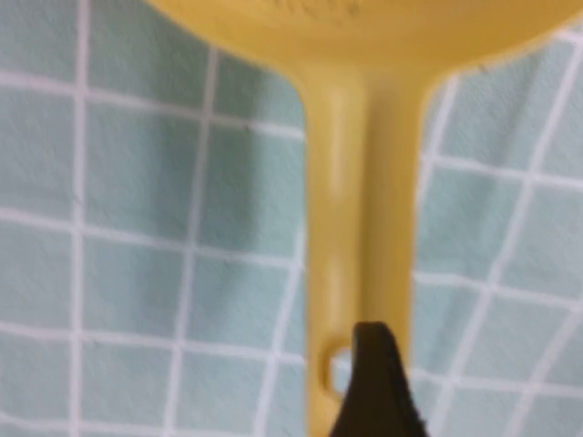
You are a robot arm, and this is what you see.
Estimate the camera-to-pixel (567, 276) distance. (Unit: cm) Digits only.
27

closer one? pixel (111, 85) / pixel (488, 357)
pixel (111, 85)

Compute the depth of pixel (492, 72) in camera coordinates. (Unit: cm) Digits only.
23

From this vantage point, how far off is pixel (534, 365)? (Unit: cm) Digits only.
30

